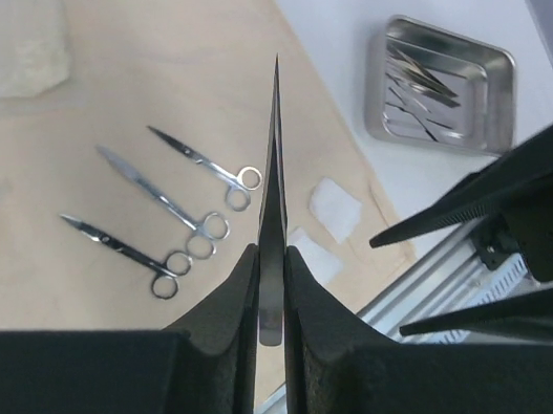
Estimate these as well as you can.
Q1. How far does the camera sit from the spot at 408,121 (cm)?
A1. 56

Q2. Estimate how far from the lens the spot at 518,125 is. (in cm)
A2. 64

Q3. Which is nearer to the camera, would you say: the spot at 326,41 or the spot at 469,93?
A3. spot at 326,41

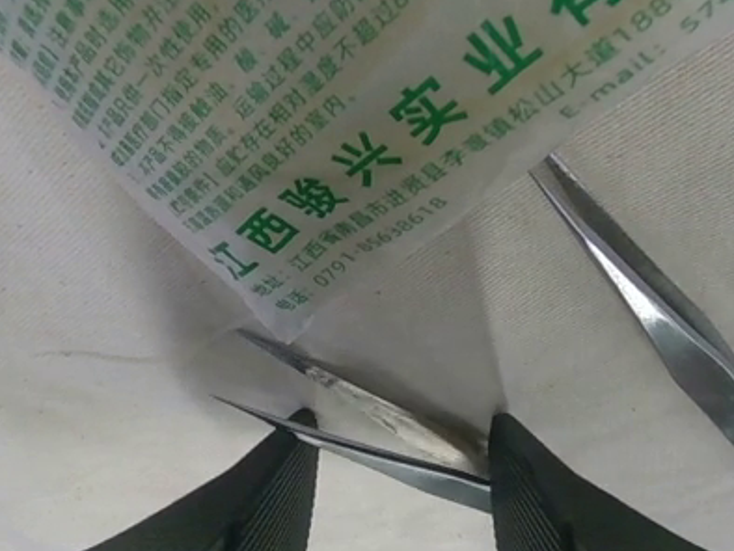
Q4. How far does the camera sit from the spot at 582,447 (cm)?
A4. 15

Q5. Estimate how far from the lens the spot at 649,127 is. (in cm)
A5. 10

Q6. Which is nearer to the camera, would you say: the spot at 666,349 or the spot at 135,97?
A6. spot at 135,97

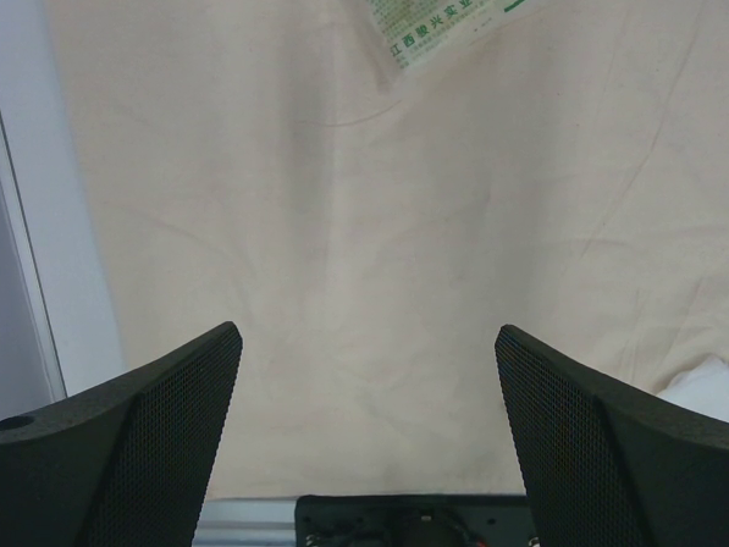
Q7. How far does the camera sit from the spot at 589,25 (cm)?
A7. 25

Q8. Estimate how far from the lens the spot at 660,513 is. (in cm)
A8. 7

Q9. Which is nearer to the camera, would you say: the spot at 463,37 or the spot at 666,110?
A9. spot at 463,37

